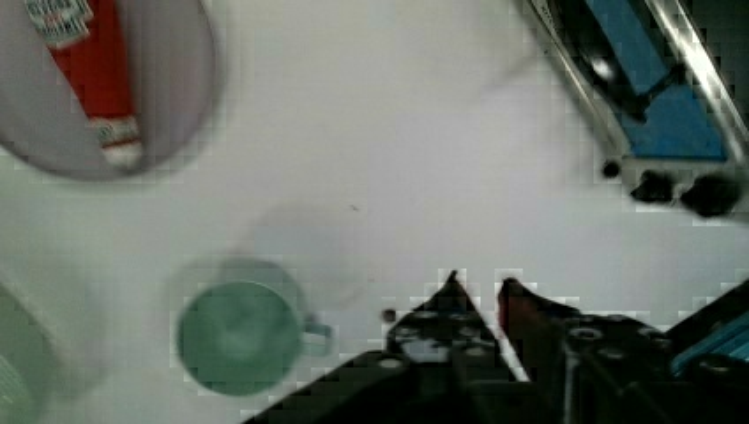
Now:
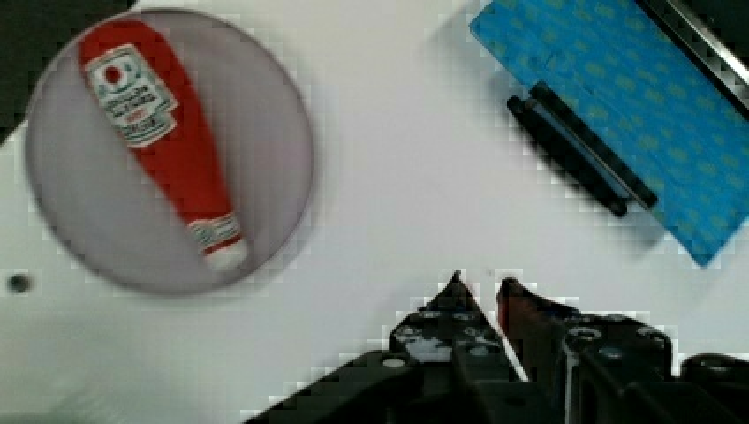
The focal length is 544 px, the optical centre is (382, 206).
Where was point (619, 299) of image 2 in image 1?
hidden
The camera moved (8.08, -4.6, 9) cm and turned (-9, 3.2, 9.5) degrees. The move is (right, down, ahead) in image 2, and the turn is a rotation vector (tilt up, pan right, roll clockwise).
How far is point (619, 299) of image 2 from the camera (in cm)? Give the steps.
In image 1: hidden, so can't triangulate
Estimated depth ≈ 35.9 cm
